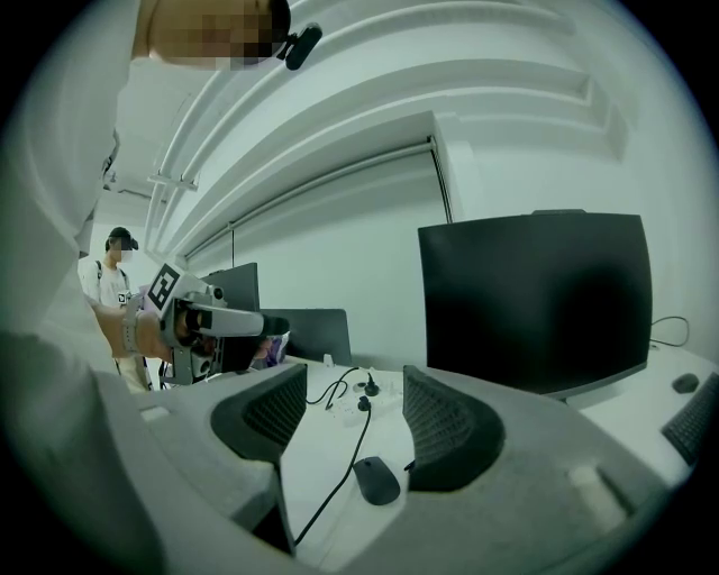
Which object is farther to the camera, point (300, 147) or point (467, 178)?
point (300, 147)

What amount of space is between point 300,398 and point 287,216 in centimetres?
127.4

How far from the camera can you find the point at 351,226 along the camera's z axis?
917mm

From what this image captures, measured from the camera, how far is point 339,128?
2.200 ft

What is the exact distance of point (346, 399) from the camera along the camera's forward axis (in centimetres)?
44.0

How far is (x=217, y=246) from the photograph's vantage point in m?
1.648

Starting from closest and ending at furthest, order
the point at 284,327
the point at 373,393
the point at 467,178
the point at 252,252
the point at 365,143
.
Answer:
the point at 284,327, the point at 373,393, the point at 467,178, the point at 365,143, the point at 252,252

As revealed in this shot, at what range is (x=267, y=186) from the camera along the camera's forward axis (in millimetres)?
1005

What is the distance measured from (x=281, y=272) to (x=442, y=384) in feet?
4.125

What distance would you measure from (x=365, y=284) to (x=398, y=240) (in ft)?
0.929

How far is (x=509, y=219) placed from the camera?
0.214m

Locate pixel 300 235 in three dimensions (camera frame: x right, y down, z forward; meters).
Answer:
(-0.382, -0.339, 1.073)

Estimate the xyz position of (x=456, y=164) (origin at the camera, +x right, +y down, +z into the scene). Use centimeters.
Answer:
(36.1, -44.6, 49.2)

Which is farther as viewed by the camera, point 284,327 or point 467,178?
point 467,178

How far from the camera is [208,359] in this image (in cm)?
16.4

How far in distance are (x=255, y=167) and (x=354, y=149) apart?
798 mm

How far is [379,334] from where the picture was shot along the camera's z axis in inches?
34.87
